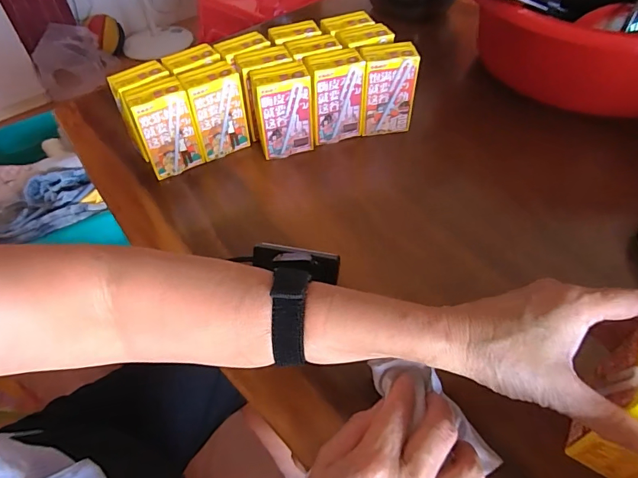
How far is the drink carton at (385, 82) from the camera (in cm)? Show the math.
Edges: (389, 43), (392, 133)
Physical size ≈ 11.4 cm
Size in the image = √((392 − 389)² + (133 − 43)²) = 90 px
Focal length ≈ 430 px
Distance from the camera = focal length × physical size ÷ size in the image = 430 × 11.4 ÷ 90 = 54.5 cm
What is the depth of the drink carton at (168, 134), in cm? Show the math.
Edges: (144, 84), (180, 174)
Physical size ≈ 11.6 cm
Size in the image = √((180 − 144)² + (174 − 84)²) = 97 px
Distance from the camera = focal length × physical size ÷ size in the image = 430 × 11.6 ÷ 97 = 51.4 cm
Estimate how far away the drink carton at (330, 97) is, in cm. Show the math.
Edges: (332, 50), (345, 139)
Physical size ≈ 11.3 cm
Size in the image = √((345 − 332)² + (139 − 50)²) = 90 px
Distance from the camera = focal length × physical size ÷ size in the image = 430 × 11.3 ÷ 90 = 54.0 cm
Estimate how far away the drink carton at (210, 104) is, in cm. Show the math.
Edges: (205, 66), (235, 152)
Physical size ≈ 11.3 cm
Size in the image = √((235 − 205)² + (152 − 66)²) = 91 px
Distance from the camera = focal length × physical size ÷ size in the image = 430 × 11.3 ÷ 91 = 53.4 cm
